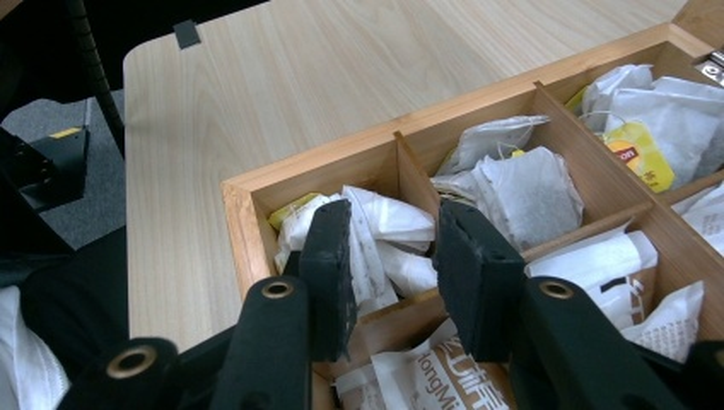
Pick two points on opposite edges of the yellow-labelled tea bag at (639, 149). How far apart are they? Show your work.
Physical size ≈ 3.0 cm
Edges: (618, 128), (672, 182)
Size in the image = √((672 - 618)² + (182 - 128)²) = 76 px
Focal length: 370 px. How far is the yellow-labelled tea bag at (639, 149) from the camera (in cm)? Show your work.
Depth = focal length × physical size / size in the image = 370 × 3.0 / 76 = 14.6 cm
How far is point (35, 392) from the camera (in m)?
0.22
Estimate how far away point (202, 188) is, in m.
0.26
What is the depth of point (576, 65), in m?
0.17
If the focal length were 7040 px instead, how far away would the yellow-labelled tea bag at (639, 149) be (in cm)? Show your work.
Depth = focal length × physical size / size in the image = 7040 × 3.0 / 76 = 277.9 cm
